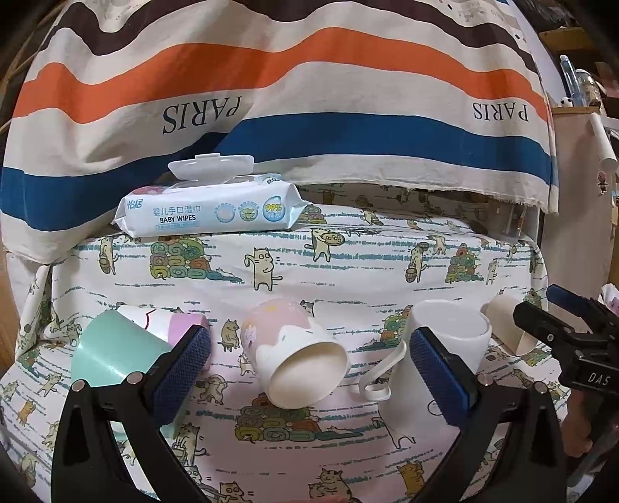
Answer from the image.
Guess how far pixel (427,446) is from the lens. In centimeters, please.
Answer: 13.9 centimeters
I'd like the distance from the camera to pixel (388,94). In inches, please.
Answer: 10.6 inches
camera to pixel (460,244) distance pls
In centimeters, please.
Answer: 30.4 centimeters
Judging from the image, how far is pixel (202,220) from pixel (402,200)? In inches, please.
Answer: 14.9 inches
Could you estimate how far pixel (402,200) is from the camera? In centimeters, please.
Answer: 44.2 centimeters
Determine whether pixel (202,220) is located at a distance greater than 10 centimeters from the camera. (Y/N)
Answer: Y
